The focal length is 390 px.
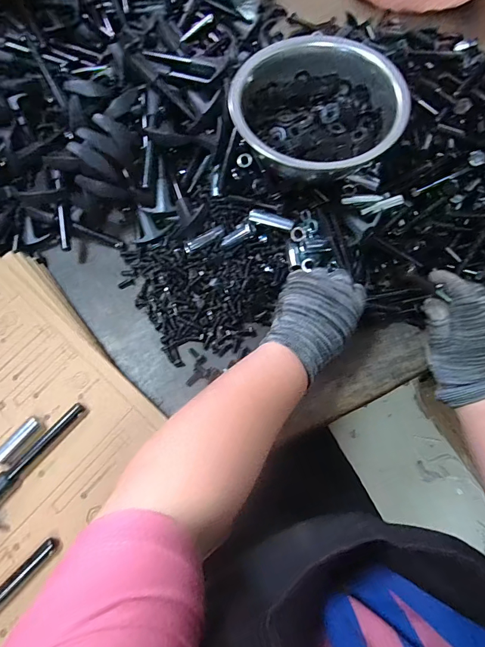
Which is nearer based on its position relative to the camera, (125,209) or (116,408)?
(116,408)

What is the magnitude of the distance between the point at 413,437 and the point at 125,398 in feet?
3.147

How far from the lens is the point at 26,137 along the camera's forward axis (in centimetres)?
53.1

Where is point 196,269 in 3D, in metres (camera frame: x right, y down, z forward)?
(-0.054, -0.063, 0.456)

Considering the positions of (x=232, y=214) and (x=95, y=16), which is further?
(x=95, y=16)

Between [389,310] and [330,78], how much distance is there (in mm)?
278

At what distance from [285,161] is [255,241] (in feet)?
0.342

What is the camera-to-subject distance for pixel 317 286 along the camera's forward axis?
36.7 centimetres

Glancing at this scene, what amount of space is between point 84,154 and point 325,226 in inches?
10.61

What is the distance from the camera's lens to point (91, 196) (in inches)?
17.87

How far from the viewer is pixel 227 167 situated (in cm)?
46.2

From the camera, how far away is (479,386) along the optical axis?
0.381 m

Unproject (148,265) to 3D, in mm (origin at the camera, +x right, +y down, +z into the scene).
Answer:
(-115, -71, 474)

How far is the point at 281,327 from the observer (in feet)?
1.187

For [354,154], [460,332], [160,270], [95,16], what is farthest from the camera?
[95,16]

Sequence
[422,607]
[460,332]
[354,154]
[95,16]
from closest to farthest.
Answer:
[422,607] → [460,332] → [354,154] → [95,16]

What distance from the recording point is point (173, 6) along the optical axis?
0.608m

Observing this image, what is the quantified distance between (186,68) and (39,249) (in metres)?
0.285

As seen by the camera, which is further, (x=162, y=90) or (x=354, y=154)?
(x=162, y=90)

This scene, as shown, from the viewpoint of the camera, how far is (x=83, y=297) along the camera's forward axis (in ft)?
1.553

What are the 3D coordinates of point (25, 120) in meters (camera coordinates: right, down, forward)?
(-0.298, -0.280, 0.531)

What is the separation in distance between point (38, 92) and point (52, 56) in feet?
0.270

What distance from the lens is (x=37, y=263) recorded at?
474 millimetres
